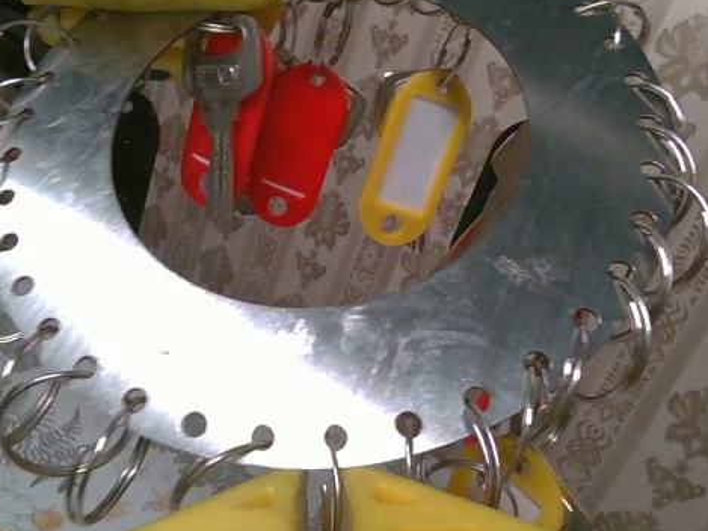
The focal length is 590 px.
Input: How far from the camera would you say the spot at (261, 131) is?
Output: Approx. 0.163m
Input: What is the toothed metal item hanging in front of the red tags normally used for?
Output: Opening a lock.
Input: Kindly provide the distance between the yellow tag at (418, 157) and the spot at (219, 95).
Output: Approx. 0.054m
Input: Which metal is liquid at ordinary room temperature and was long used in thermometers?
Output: Mercury is the metal that is liquid at room temperature and was long used in thermometers.
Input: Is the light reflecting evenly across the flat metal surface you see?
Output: No, there's a bright glare on the left.
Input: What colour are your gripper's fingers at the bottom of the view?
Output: The gripper's fingers are yellow.
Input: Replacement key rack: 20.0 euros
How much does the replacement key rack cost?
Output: The replacement key rack costs 20.0 euros.
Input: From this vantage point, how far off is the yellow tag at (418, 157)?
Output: Approx. 0.160m
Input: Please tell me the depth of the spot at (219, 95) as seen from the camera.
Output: Approx. 0.144m
